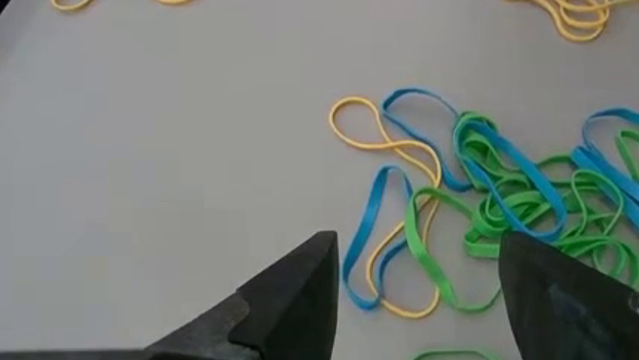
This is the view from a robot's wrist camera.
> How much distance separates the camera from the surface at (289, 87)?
Its depth is about 29.8 centimetres.
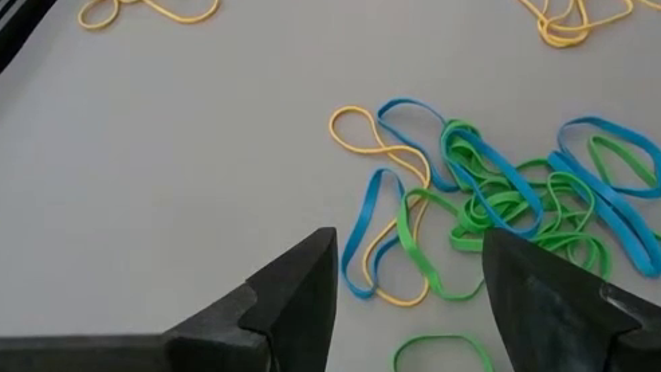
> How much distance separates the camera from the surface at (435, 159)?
Its depth is about 26.2 centimetres.
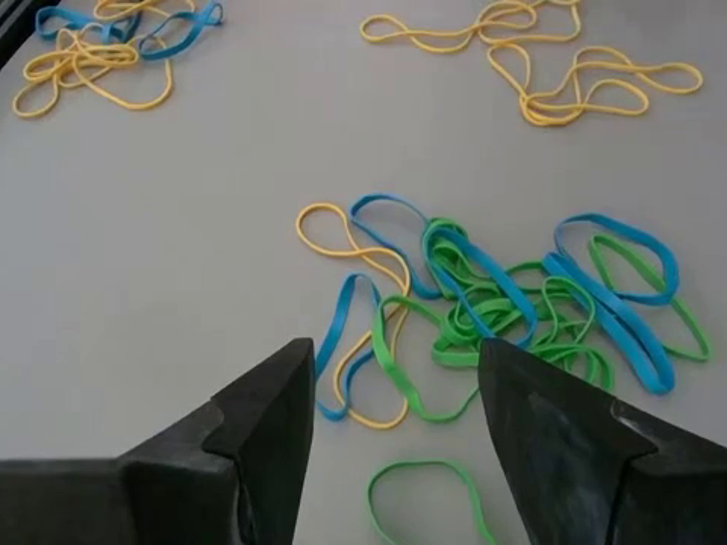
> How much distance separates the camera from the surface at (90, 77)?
Its depth is about 34.6 centimetres.
